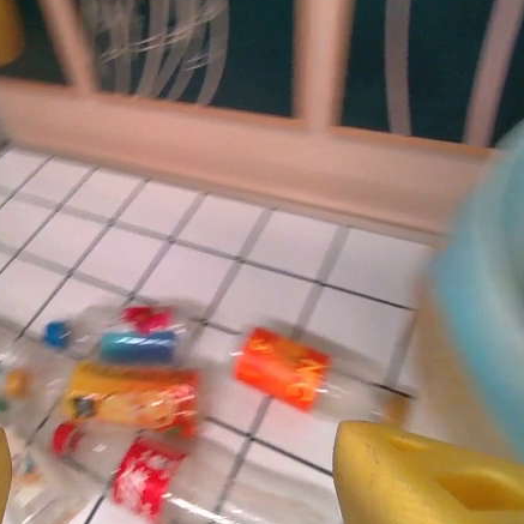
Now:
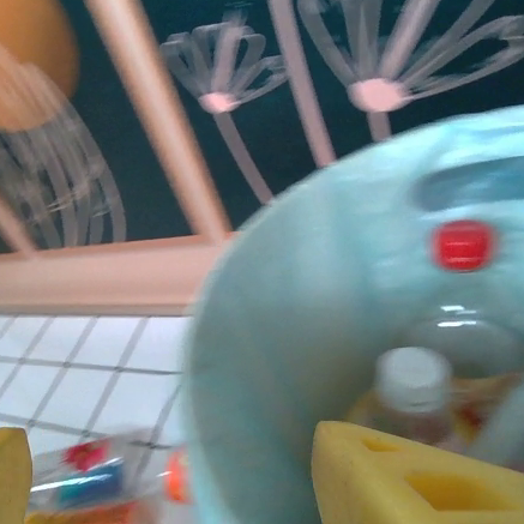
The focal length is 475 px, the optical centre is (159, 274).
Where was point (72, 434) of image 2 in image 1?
[117, 293]
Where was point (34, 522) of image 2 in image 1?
[86, 369]
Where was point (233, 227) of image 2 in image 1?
[341, 122]
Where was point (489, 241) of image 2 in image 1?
out of view
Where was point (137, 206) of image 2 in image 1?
[241, 69]
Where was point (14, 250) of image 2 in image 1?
[71, 83]
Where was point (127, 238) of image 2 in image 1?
[212, 102]
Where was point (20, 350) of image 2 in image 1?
[56, 196]
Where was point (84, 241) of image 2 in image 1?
[159, 94]
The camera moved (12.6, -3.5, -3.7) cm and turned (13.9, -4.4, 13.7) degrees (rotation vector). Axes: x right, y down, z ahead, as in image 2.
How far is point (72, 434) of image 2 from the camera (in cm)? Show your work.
In image 1: (117, 293)
Lens distortion: small
Without the rotation = (117, 293) rotated by (-13.9, 4.4, -13.7) degrees = (172, 416)
Parallax in x = 172 - 72 = 100 px
Pixels from centre = 172 - 159 = 13 px
Depth = (focal length * move right - pixels from centre * move ahead) / parallax = (475 * 12.6 - 13 * (-3.7)) / 100 = (5985 - (-48.1)) / 100 = 6033.1 / 100 = 60.3 cm
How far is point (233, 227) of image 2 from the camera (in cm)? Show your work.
In image 1: (341, 122)
Lens distortion: small
Without the rotation = (341, 122) rotated by (-13.9, 4.4, -13.7) degrees = (345, 197)
Parallax in x = 345 - 233 = 112 px
Pixels from centre = 345 - 159 = 186 px
Depth = (focal length * move right - pixels from centre * move ahead) / parallax = (475 * 12.6 - 186 * (-3.7)) / 112 = (5985 - (-688.2)) / 112 = 6673.2 / 112 = 59.6 cm
